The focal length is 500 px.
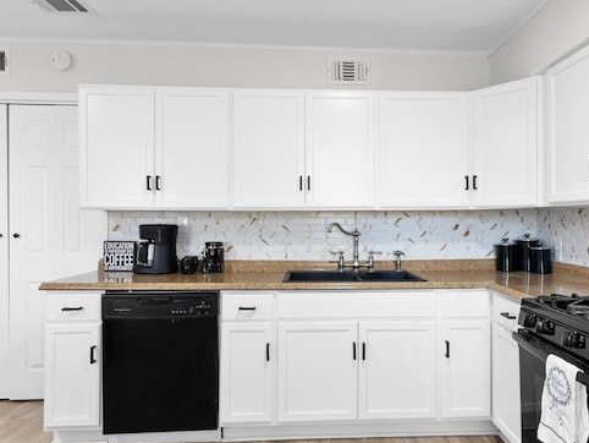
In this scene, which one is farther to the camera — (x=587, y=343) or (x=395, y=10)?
(x=395, y=10)

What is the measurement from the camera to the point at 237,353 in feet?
9.18

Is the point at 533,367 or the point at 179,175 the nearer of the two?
the point at 533,367

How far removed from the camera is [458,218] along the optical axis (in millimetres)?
3444

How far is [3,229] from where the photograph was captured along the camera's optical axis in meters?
3.63

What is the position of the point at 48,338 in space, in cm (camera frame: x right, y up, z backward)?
(-133, -63, -281)

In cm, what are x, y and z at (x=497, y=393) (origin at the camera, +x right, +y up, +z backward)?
(111, -94, -264)

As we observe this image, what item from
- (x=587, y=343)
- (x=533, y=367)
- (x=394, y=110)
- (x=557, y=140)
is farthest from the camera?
(x=394, y=110)

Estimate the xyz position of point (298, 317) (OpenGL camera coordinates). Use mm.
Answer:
(27, -538, -2797)

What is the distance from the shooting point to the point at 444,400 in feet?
9.09

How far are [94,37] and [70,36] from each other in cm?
16

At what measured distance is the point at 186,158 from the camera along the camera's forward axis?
3.15 m

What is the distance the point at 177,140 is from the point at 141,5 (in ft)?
2.57

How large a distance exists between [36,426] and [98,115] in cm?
192

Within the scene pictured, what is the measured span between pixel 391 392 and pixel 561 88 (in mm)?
1876

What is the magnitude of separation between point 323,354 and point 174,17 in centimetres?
219

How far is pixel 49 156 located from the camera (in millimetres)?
3617

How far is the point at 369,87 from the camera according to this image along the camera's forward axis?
3522mm

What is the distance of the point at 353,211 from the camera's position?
331cm

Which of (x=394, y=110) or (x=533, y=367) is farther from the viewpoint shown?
(x=394, y=110)

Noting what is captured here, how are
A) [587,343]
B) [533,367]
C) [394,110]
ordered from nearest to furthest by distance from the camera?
[587,343] < [533,367] < [394,110]

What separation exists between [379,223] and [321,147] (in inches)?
28.2

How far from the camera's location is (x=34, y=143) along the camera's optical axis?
362 centimetres
